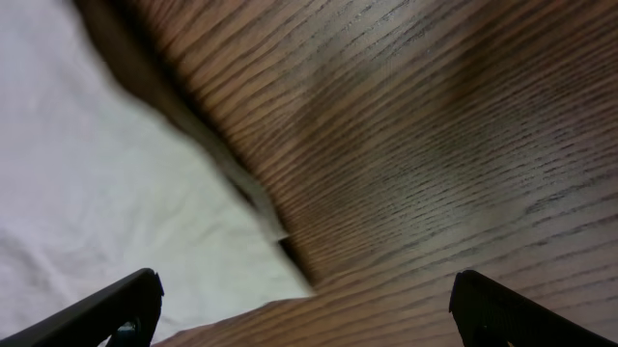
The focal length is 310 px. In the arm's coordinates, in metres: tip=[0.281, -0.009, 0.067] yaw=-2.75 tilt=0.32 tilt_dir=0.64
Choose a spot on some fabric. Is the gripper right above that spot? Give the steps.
Fabric: pixel (121, 203)
Where the gripper would land: (353, 170)
Gap right in the picture ≈ -0.177 m
Gap up in the picture ≈ -0.061 m
Picture right, in the arm's axes = (cos(yaw), sin(yaw)) = (cos(-2.75), sin(-2.75)) = (-0.924, -0.382)
Picture up, in the arm's axes = (-sin(yaw), cos(yaw)) = (0.382, -0.924)
Move = gap right × picture right + gap up × picture up = -0.177 × (-0.924, -0.382) + (-0.061) × (0.382, -0.924) = (0.140, 0.124) m
Goal = tip + move = (0.281, -0.009) + (0.140, 0.124) = (0.421, 0.115) m
Length of the move = √(0.140² + 0.124²) = 0.187 m
Lined up (within 0.02 m)? 0.187 ≥ 0.02, so no
